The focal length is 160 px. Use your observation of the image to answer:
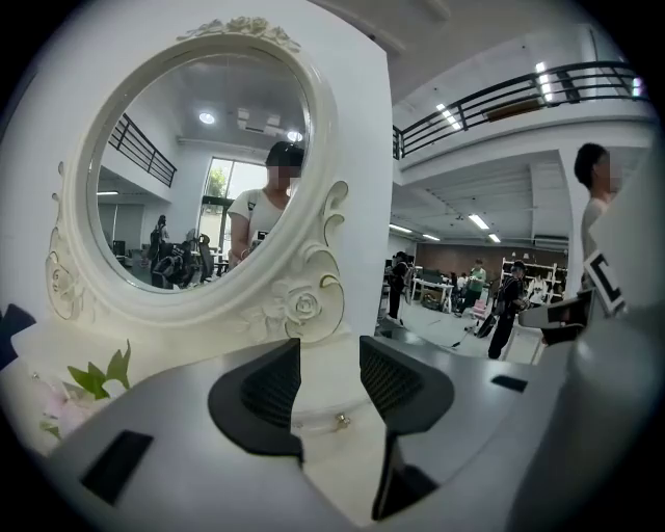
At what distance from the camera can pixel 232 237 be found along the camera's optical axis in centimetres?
22.3

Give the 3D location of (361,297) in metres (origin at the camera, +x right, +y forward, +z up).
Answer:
(0.075, 0.353, -0.079)

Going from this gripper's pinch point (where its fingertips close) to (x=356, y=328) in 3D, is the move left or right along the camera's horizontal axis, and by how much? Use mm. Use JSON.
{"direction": "right", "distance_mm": 60}

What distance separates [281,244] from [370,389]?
0.649ft

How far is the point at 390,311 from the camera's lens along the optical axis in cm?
351.3

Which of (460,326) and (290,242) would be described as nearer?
(290,242)

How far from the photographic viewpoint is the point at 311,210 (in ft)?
0.795

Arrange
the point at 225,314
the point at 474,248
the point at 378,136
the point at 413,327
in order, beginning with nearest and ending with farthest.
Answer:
the point at 225,314
the point at 378,136
the point at 413,327
the point at 474,248

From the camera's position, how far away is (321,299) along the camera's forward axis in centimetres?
26.9

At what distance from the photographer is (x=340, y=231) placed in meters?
0.314

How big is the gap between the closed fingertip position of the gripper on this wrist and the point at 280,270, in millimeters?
148

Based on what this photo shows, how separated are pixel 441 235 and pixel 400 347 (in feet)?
20.387

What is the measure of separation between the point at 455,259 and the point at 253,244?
19.983ft

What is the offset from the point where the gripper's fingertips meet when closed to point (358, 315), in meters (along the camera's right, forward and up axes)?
(0.064, 0.245, -0.069)

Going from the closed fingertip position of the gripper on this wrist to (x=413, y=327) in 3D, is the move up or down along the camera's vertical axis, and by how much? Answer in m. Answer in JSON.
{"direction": "down", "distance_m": 1.258}

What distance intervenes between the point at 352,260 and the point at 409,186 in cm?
287.7

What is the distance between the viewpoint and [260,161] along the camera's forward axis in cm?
23.4

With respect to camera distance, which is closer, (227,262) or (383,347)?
(383,347)

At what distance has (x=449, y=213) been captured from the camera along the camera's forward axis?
3449 mm

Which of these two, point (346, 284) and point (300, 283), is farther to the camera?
point (346, 284)

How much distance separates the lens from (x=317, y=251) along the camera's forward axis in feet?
0.824

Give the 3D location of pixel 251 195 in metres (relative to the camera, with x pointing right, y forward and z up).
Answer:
(-0.126, 0.233, 0.112)

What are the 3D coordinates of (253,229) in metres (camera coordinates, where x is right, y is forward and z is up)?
(-0.117, 0.228, 0.054)

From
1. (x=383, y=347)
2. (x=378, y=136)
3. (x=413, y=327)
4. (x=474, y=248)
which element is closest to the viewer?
(x=383, y=347)

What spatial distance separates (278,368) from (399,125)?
4.165m

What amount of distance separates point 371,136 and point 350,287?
0.387m

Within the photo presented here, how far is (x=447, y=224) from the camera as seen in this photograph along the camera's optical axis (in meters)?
4.123
